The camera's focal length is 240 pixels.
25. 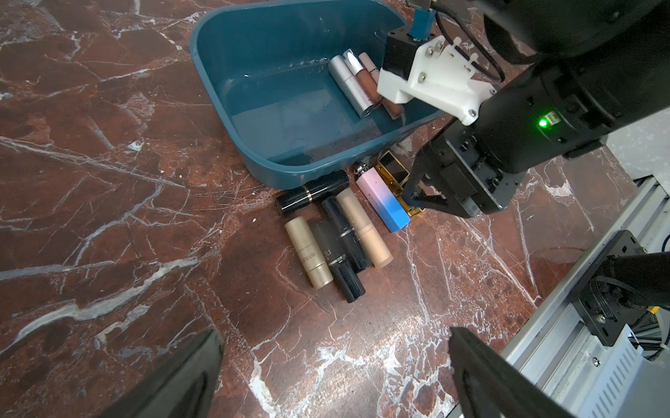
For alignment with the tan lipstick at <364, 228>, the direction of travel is right.
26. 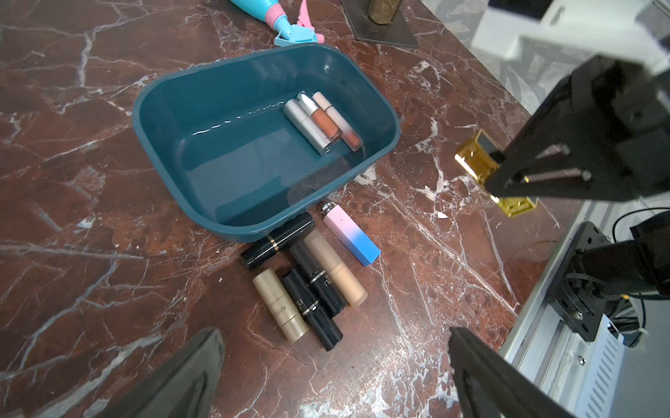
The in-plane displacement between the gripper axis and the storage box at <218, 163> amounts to 0.13 metres to the left and 0.01 metres up.
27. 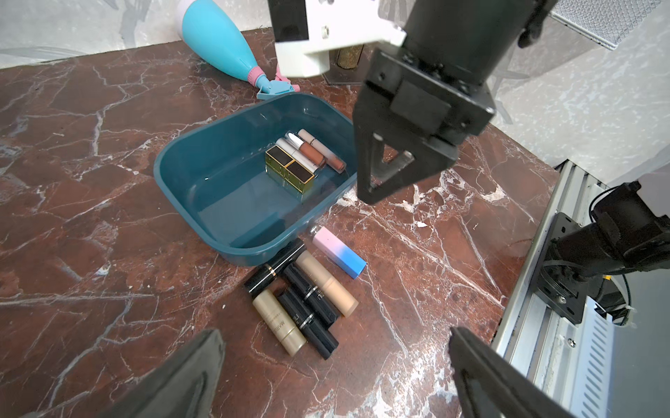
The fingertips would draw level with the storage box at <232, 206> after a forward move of 0.21 metres.
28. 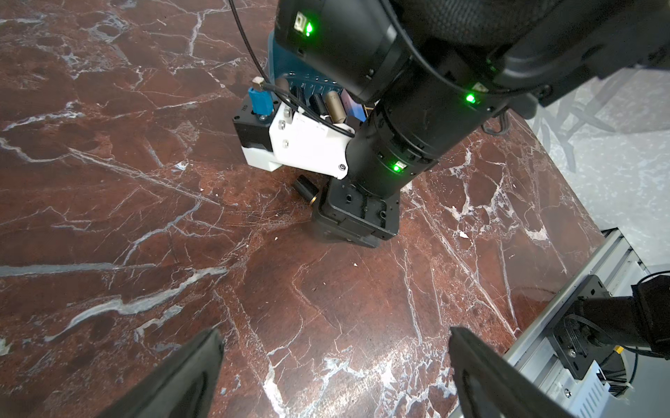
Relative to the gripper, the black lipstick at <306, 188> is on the left.
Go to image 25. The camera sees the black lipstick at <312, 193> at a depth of 0.23 metres.
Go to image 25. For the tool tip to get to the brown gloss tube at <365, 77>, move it 0.04 metres to the right, 0.09 metres up and 0.27 metres forward.
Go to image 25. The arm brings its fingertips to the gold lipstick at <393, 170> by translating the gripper 0.07 metres to the right, 0.00 metres up and 0.20 metres forward.
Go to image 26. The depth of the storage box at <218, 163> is 0.26 metres.
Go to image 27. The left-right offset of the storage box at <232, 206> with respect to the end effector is 0.13 metres to the left.
